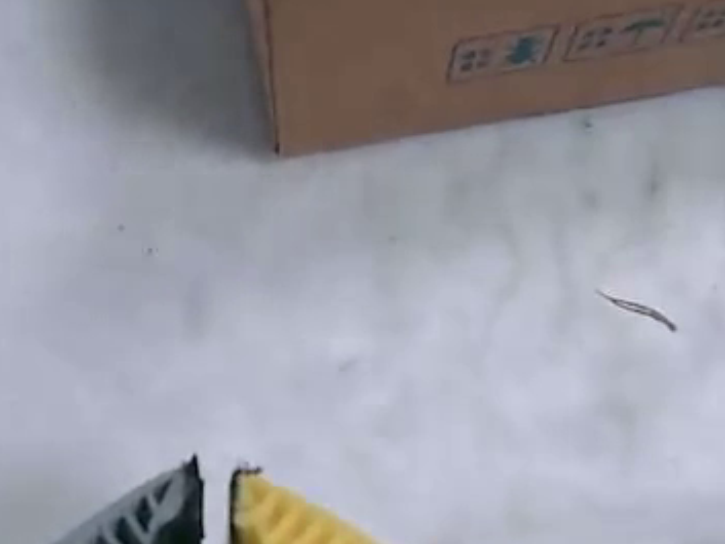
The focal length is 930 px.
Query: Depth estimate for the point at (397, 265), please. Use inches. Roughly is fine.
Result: Looks like 7 inches.
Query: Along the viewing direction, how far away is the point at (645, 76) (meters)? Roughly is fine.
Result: Close to 0.18 meters.
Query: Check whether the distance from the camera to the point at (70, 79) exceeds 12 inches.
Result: No.
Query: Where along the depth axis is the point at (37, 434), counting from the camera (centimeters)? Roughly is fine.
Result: It's roughly 16 centimeters from the lens.
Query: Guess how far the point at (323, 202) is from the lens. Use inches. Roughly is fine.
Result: Approximately 7 inches.
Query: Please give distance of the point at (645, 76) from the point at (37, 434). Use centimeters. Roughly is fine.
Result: Somewhere around 13 centimeters.
